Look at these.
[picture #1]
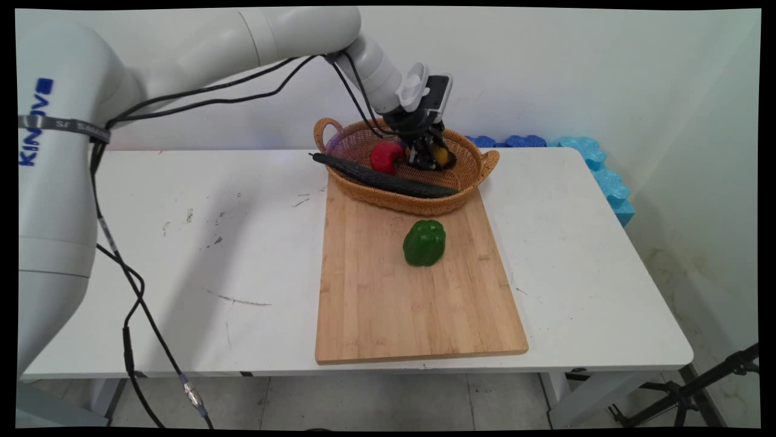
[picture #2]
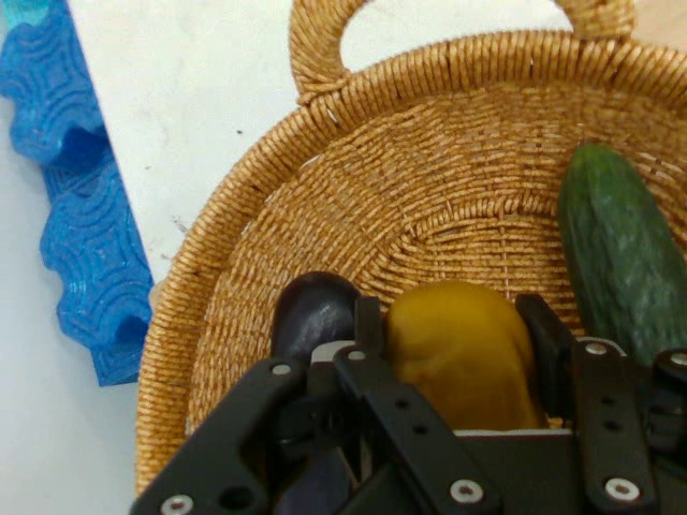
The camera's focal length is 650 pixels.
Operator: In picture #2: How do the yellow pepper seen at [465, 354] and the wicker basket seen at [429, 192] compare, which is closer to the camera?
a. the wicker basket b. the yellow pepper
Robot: b. the yellow pepper
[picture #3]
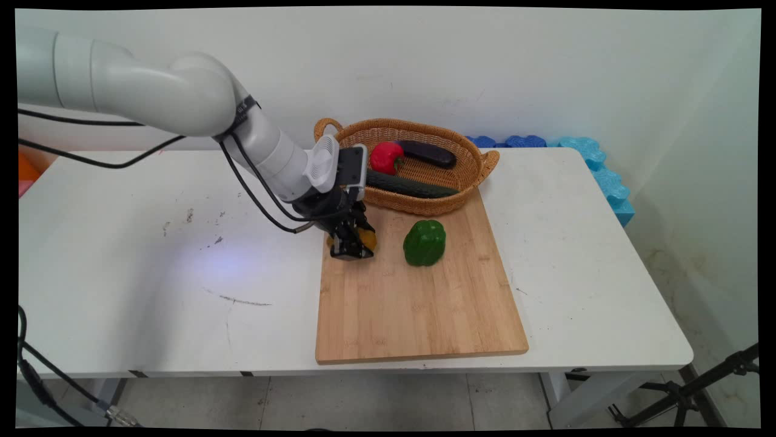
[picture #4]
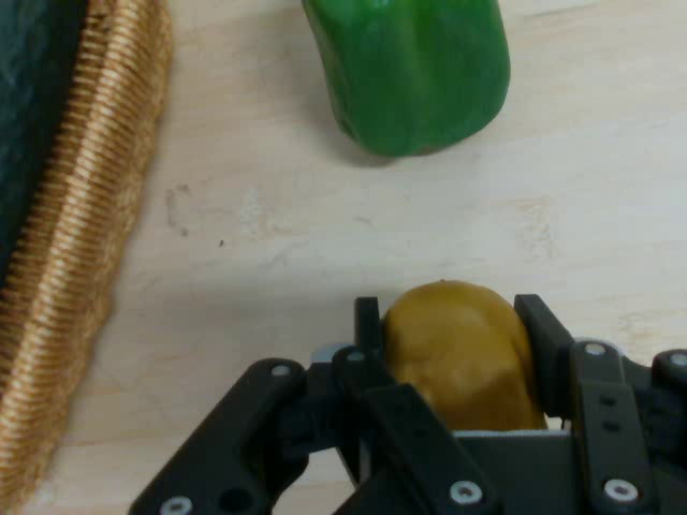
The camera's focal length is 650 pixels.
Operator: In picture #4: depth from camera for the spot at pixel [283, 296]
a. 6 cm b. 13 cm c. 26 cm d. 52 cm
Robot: c. 26 cm
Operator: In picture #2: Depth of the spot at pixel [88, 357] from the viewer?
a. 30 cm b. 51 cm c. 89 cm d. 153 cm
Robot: b. 51 cm
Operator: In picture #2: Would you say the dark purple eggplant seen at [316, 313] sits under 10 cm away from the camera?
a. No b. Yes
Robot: a. No
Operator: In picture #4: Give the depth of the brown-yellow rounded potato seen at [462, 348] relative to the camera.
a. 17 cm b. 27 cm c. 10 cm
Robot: a. 17 cm
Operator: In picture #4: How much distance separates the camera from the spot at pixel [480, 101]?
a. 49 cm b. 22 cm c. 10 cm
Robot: b. 22 cm
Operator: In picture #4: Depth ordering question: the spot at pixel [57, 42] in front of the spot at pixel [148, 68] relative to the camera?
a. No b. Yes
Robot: a. No
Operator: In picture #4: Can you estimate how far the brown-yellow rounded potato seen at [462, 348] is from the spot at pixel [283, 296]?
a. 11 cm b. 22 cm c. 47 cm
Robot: a. 11 cm
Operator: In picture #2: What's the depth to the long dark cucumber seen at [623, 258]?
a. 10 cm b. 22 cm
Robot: b. 22 cm
